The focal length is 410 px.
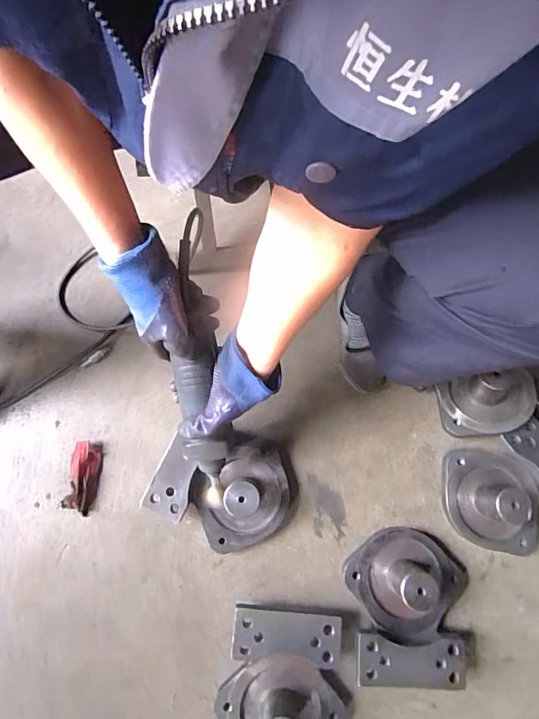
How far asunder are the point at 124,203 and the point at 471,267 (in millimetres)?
298

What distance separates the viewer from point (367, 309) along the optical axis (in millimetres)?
533

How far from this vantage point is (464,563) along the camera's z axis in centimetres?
61.1

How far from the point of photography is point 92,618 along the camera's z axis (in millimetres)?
590

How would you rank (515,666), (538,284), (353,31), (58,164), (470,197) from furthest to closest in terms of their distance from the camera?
(515,666) > (58,164) > (470,197) > (538,284) > (353,31)

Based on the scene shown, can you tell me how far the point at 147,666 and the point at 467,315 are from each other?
24.51 inches

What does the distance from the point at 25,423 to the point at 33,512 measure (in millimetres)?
133

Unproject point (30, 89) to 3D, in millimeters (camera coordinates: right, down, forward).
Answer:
(-175, -198, 304)

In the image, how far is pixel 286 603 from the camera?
583 millimetres

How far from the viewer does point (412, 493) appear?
2.100 feet

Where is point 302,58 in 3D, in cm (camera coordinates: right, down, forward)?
(1.4, -12.9, 17.8)

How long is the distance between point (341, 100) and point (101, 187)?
0.851 feet

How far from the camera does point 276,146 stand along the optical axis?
213 mm

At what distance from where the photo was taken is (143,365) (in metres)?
0.680

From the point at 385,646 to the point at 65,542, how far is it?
18.52 inches

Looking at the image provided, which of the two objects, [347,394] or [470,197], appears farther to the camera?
[347,394]

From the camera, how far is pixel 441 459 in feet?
2.129

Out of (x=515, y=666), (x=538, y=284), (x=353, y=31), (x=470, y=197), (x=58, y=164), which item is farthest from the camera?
(x=515, y=666)

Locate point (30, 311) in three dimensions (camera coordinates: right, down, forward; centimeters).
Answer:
(-39.8, -7.9, 69.1)

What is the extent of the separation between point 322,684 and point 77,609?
0.356 metres

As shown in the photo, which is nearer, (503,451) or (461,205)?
(461,205)

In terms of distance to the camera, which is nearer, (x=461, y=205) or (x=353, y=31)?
(x=353, y=31)

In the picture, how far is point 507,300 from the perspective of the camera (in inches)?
9.98
